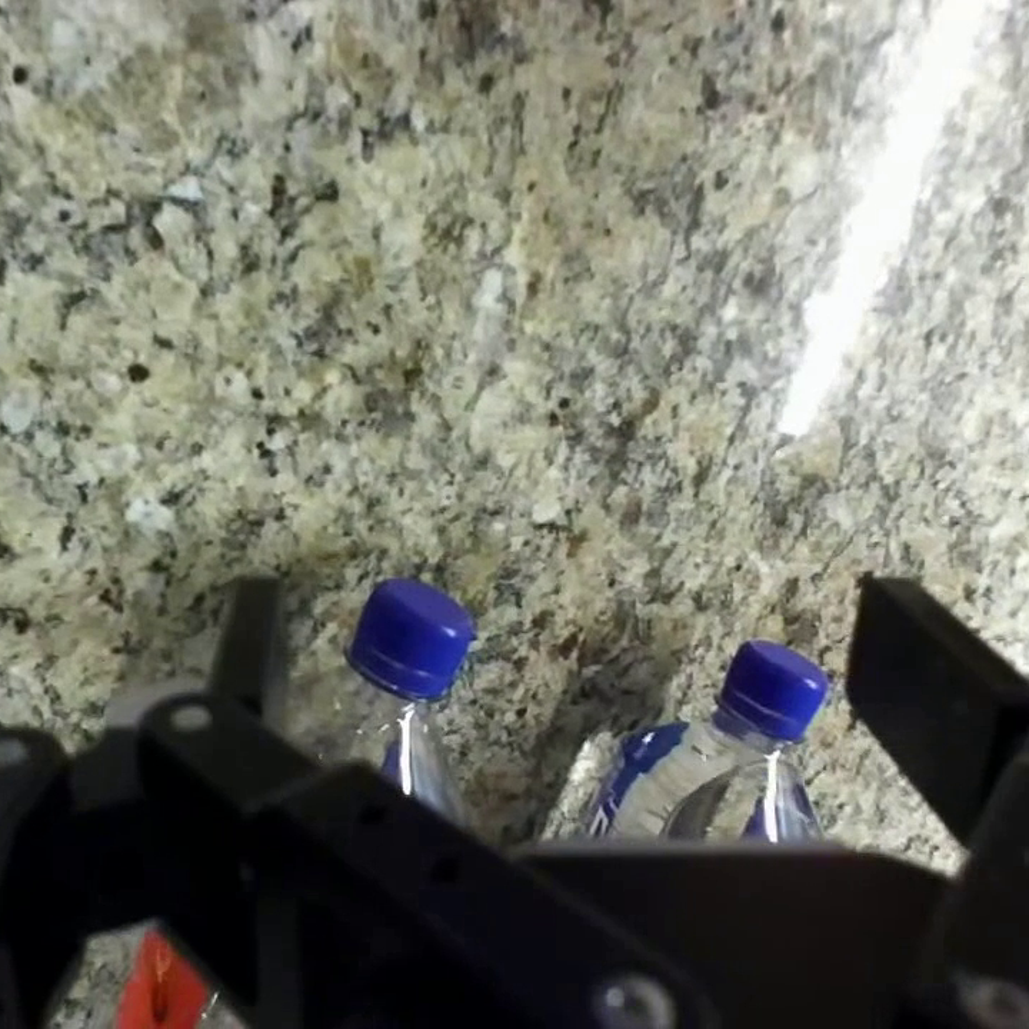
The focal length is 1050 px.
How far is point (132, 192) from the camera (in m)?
0.25
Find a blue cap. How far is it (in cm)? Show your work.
Pixel: (413, 633)
Opposite edges: (385, 689), (435, 589)
Size in pixels = √((435 - 385)² + (689 - 589)²) = 112 px
Real size ≈ 3.1 cm
Depth = focal length · real size / size in pixels = 1050 · 3.1 / 112 = 29.1 cm
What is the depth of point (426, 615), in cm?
27.9
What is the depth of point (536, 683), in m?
0.36
